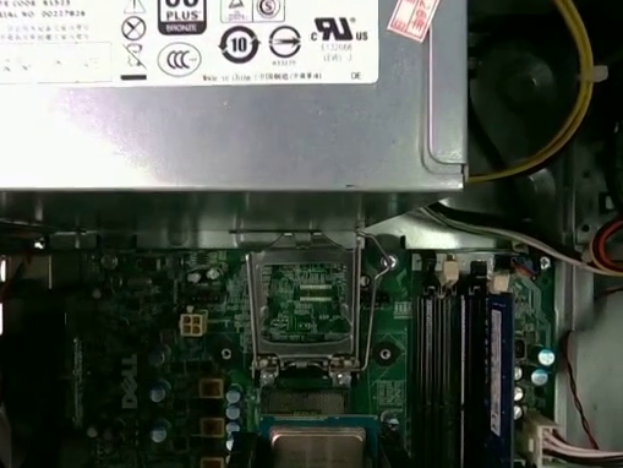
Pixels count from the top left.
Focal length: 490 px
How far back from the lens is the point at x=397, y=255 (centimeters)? approx. 23.1cm
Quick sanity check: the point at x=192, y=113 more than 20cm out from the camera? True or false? false
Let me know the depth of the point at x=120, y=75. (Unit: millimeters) approx. 86mm
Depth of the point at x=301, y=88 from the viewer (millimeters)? approx. 88mm
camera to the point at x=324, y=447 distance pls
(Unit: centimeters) approx. 14.3cm
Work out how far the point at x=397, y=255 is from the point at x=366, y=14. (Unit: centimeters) approx. 15.3cm
